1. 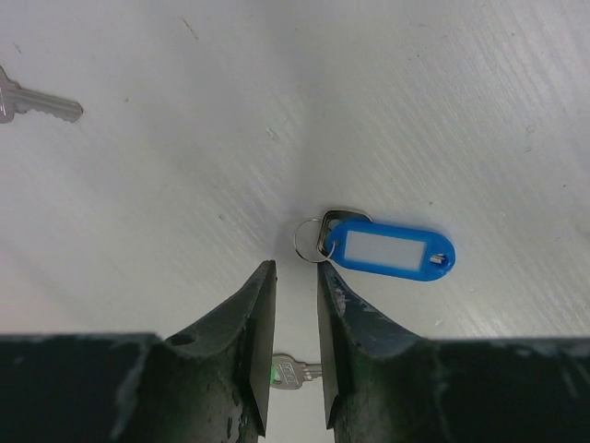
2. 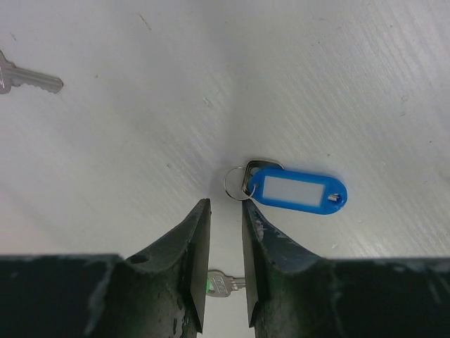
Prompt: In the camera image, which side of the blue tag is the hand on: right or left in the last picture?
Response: left

